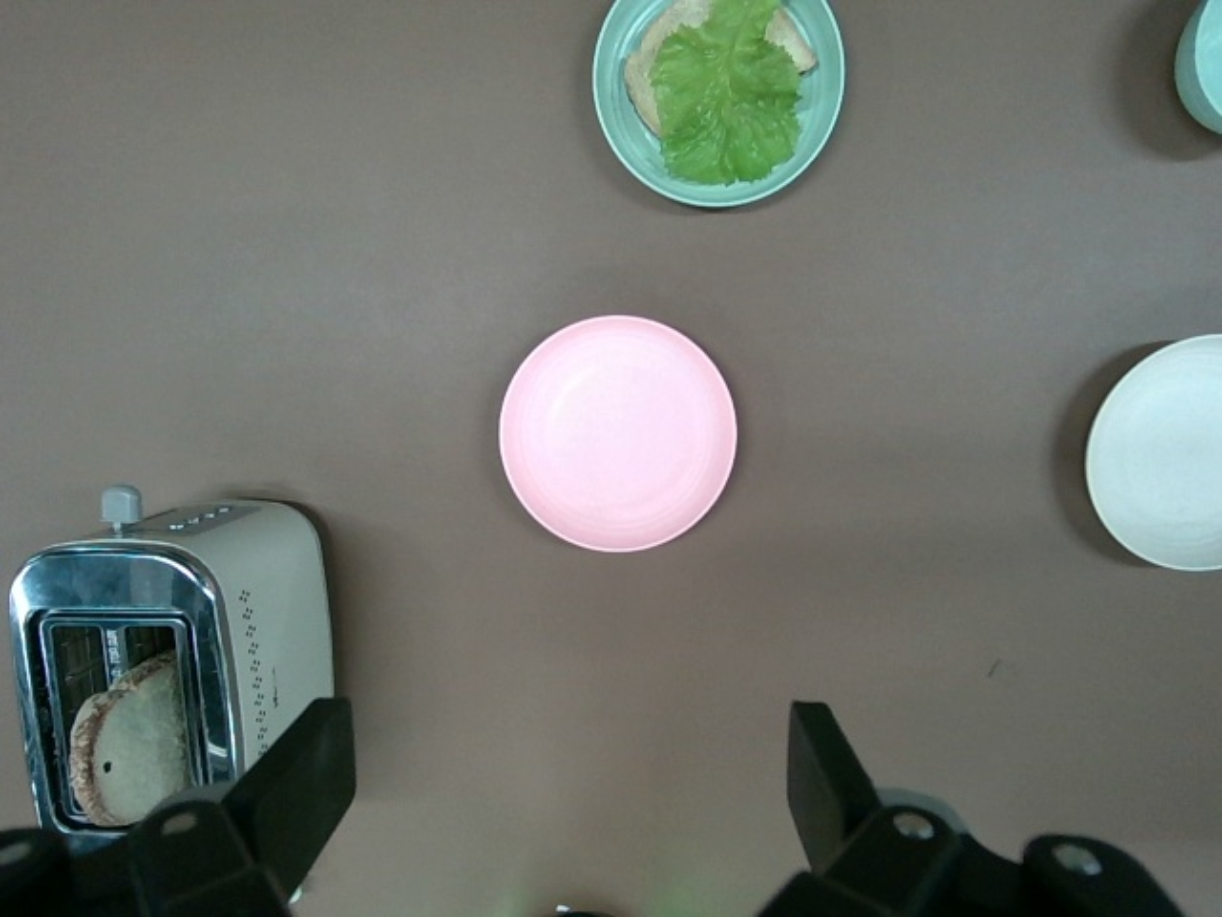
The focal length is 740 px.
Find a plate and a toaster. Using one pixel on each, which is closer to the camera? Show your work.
Plate: pixel (617, 411), depth: about 63.4 cm
Toaster: pixel (214, 587), depth: about 50.0 cm
Depths: 50.0 < 63.4
Closer: toaster
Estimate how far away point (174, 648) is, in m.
0.525
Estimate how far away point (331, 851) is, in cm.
70.4
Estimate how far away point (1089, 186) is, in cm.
59.7
